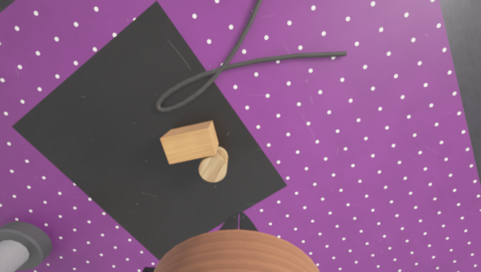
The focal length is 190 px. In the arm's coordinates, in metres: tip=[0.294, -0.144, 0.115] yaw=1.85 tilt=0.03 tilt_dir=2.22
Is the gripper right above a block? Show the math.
Block: at (190, 142)
Where the gripper would land: (238, 146)
Gap right in the image ≈ -0.062 m
Gap up in the image ≈ 0.019 m
Image right, in the arm's axes = (cos(yaw), sin(yaw)) = (cos(1.85), sin(1.85)) = (-0.276, 0.961)
Image up, in the arm's axes = (-sin(yaw), cos(yaw)) = (-0.961, -0.276)
Move = gap right · image right + gap up · image up = -0.062 · (-0.276, 0.961) + 0.019 · (-0.961, -0.276) = (-0.001, -0.065) m
Target = tip + move = (0.294, -0.144) + (-0.001, -0.065) = (0.293, -0.209) m
Length of the move = √((-0.001)² + (-0.065)²) = 0.065 m
Lined up (within 0.02 m)? 0.065 ≥ 0.02, so no
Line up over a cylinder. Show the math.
Cylinder: at (214, 166)
Where the gripper would land: (238, 146)
Gap right in the image ≈ -0.032 m
Gap up in the image ≈ -0.014 m
Image right, in the arm's axes = (cos(yaw), sin(yaw)) = (cos(1.85), sin(1.85)) = (-0.276, 0.961)
Image up, in the arm's axes = (-sin(yaw), cos(yaw)) = (-0.961, -0.276)
Move = gap right · image right + gap up · image up = -0.032 · (-0.276, 0.961) + (-0.014) · (-0.961, -0.276) = (0.022, -0.027) m
Target = tip + move = (0.294, -0.144) + (0.022, -0.027) = (0.316, -0.171) m
Length of the move = √(0.022² + (-0.027)²) = 0.035 m
Already lined up (within 0.02 m)? 0.035 ≥ 0.02, so no
